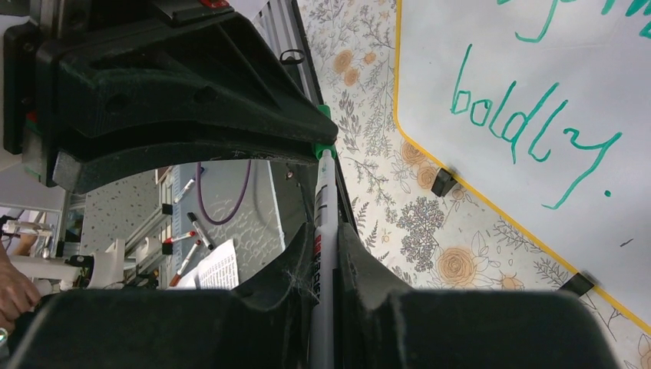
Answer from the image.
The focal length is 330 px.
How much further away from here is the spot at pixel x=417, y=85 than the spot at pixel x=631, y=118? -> 6.0 inches.
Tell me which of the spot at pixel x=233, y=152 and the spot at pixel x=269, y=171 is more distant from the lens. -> The spot at pixel x=269, y=171.
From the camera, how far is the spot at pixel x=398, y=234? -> 15.8 inches.
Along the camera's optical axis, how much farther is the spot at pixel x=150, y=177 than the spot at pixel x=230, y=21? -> 82.3 inches.
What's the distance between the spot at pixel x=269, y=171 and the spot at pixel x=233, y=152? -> 17.5 inches.
